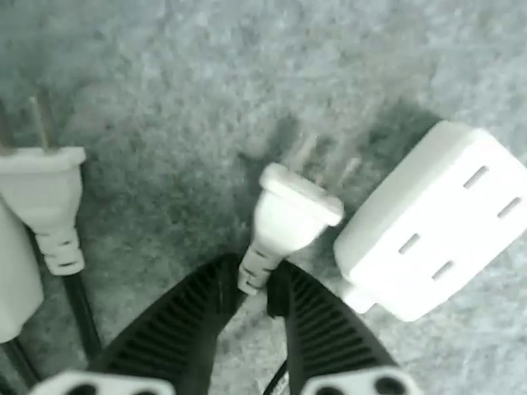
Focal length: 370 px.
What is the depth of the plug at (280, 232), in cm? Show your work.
True size ≈ 4.4 cm
Edge pixels: (246, 293), (310, 181)
Size in pixels = √((310 - 246)² + (293 - 181)²) = 129 px
Distance = focal length · true size / size in pixels = 370 · 4.4 / 129 = 12.6 cm
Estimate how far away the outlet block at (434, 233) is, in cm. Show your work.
True size ≈ 4.1 cm
Edge pixels: (381, 182), (476, 273)
Size in pixels = √((476 - 381)² + (273 - 182)²) = 132 px
Distance = focal length · true size / size in pixels = 370 · 4.1 / 132 = 11.5 cm
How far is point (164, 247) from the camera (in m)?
0.141
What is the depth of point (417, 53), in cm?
11.4
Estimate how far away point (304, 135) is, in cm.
12.3
